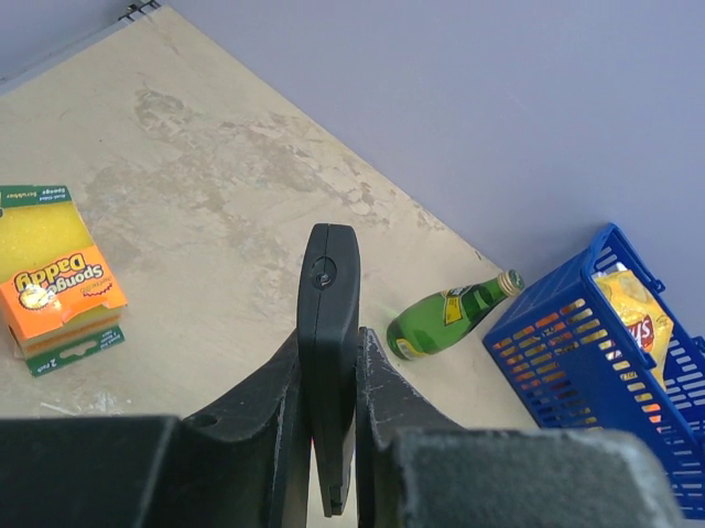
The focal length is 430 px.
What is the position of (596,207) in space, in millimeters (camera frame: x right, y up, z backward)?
(406, 103, -729)

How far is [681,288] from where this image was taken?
81.7 centimetres

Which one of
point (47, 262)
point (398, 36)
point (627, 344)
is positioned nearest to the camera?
point (47, 262)

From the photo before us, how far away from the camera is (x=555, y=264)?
2.724 ft

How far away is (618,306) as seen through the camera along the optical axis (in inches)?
23.52

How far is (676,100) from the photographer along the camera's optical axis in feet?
1.930

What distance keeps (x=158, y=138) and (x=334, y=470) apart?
18.73 inches

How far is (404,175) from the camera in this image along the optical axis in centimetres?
75.4

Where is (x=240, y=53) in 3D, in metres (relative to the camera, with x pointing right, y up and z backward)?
(-0.182, 0.328, -0.651)

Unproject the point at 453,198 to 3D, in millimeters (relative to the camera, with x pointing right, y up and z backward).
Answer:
(168, 123, -768)

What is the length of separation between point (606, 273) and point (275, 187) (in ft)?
1.863

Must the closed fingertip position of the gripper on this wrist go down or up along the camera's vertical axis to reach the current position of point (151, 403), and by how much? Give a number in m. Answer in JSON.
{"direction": "down", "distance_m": 0.089}

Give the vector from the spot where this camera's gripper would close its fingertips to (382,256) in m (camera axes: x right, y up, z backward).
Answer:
(0.043, 0.040, -0.495)

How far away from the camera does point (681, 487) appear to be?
22.25 inches

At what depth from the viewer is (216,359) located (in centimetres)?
41.1

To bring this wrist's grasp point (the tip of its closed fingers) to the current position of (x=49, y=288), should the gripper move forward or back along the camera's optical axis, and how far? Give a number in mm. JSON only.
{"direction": "forward", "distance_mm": 157}

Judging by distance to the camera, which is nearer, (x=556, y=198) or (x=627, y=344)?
(x=627, y=344)

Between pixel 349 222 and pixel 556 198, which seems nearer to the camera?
pixel 349 222

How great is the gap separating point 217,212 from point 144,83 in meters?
0.192

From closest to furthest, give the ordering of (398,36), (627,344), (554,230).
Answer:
(627,344) → (398,36) → (554,230)

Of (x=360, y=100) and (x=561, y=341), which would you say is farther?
(x=360, y=100)

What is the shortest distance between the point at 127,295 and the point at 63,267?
2.95 inches

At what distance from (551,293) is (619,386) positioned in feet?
0.494

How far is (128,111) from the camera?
48.5 centimetres

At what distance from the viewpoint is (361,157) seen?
0.740 m

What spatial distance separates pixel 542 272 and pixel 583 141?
0.930ft

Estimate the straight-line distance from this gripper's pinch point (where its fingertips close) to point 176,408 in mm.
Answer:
283
